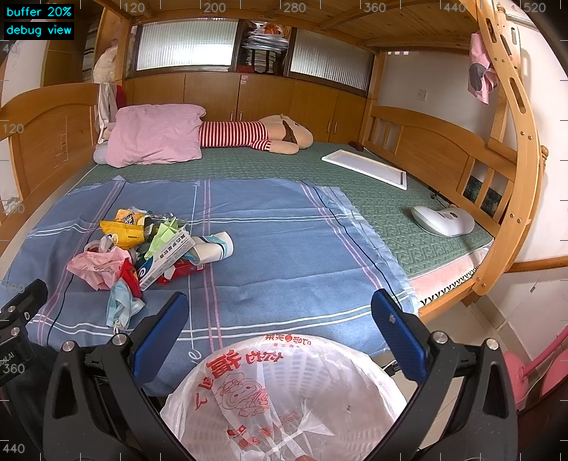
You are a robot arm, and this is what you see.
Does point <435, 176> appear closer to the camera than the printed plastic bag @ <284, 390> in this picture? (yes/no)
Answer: no
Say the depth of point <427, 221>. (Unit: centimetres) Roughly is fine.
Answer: approximately 63 cm
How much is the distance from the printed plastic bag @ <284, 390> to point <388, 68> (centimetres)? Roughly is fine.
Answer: approximately 207 cm
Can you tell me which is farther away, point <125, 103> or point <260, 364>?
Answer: point <125, 103>
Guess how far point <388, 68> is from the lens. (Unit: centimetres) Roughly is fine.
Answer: approximately 127 cm
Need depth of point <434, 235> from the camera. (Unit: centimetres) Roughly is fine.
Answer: approximately 64 cm
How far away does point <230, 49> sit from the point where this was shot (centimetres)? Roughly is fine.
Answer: approximately 112 cm
